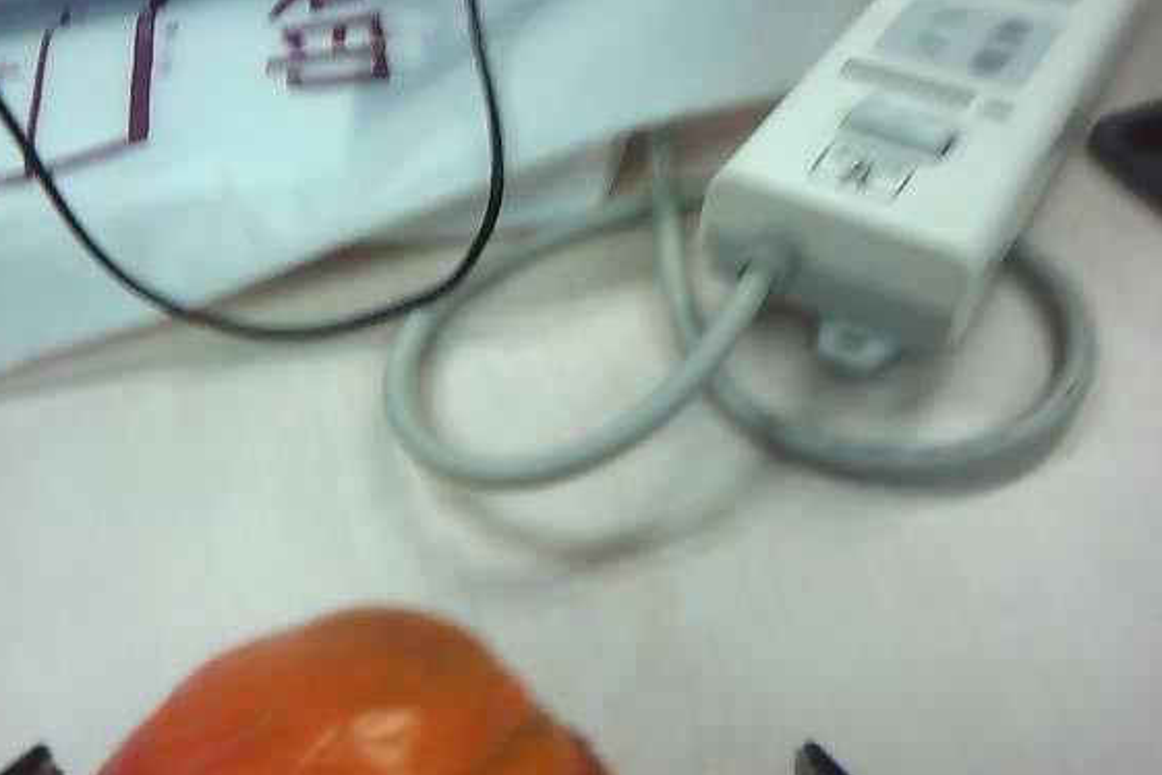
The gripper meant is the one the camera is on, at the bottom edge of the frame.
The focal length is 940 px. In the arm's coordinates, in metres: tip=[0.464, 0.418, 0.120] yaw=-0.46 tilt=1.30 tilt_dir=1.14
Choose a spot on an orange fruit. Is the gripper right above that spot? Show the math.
Orange fruit: pixel (357, 755)
Going straight down, the gripper lands at: (427, 757)
Error right in the image ≈ -0.003 m
Error up in the image ≈ -0.006 m
Image right, in the arm's axes = (cos(yaw), sin(yaw)) = (cos(-0.46), sin(-0.46)) = (0.896, -0.444)
Image up, in the arm's axes = (-sin(yaw), cos(yaw)) = (0.444, 0.896)
Move = error right * image right + error up * image up = -0.003 * (0.896, -0.444) + (-0.006) * (0.444, 0.896) = (-0.005, -0.004) m
New position = tip + move = (0.464, 0.418) + (-0.005, -0.004) = (0.459, 0.414) m
Length of the move = sqrt((-0.005)^2 + (-0.004)^2) = 0.006 m
Lined up (within 0.02 m)? 0.006 < 0.02, so yes
